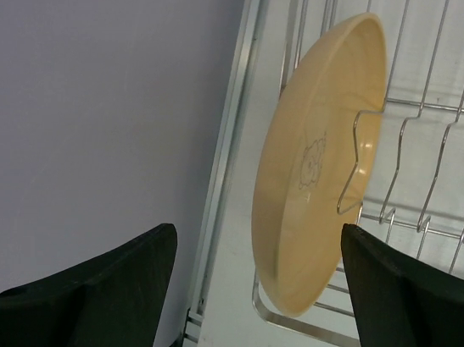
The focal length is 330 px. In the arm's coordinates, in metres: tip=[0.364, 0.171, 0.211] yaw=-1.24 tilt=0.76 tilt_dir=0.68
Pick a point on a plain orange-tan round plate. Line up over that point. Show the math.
Plain orange-tan round plate: at (310, 164)
Going straight down, the gripper lands at: (257, 230)
Gap right in the picture ≈ 0.008 m
Gap up in the picture ≈ 0.023 m
Picture right, in the arm's axes = (cos(yaw), sin(yaw)) = (cos(-1.24), sin(-1.24)) = (0.325, -0.946)
Picture up, in the arm's axes = (-sin(yaw), cos(yaw)) = (0.946, 0.325)
Move = gap right * picture right + gap up * picture up = 0.008 * (0.325, -0.946) + 0.023 * (0.946, 0.325) = (0.024, 0.000) m
Goal = tip + move = (0.364, 0.171) + (0.024, 0.000) = (0.388, 0.171) m
Distance to move = sqrt(0.024^2 + 0.000^2) = 0.024 m
Lined up already (within 0.02 m)? 0.024 >= 0.02, so no
